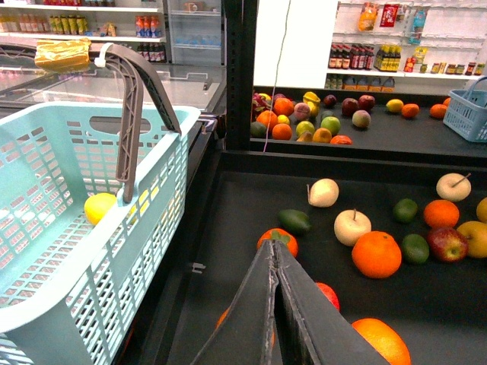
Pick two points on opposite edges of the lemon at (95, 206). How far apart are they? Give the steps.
Physical size ≈ 5.4 cm
Endpoints: (86, 218), (109, 192)
Size in pixels = √((109 − 86)² + (218 − 192)²) = 35 px
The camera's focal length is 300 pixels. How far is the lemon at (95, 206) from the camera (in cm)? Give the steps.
Distance from the camera = focal length × physical size / size in pixels = 300 × 5.4 / 35 = 46.3 cm
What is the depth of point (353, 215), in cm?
72.2
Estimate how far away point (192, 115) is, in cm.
44.7
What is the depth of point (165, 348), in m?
0.47
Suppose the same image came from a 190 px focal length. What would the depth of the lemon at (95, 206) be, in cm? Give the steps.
Distance from the camera = focal length × physical size / size in pixels = 190 × 5.4 / 35 = 29.3 cm
